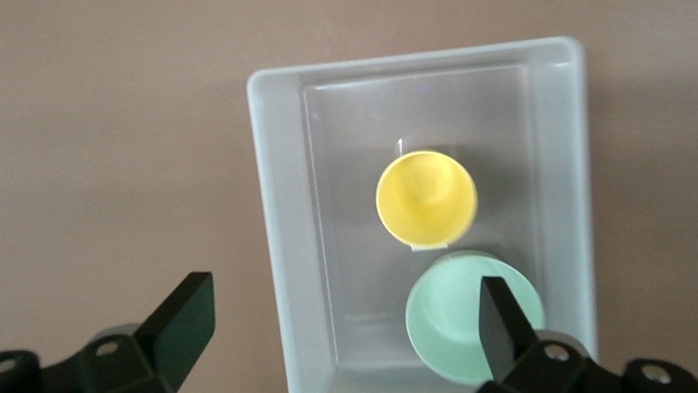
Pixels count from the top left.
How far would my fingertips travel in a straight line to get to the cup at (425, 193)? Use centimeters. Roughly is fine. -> 24 cm
